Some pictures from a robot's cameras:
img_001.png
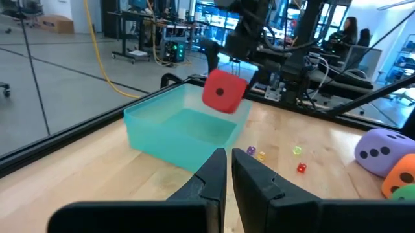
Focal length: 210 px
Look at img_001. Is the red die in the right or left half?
right
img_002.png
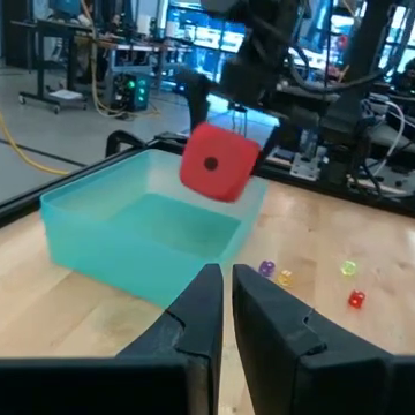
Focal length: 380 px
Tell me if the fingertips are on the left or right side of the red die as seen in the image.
left
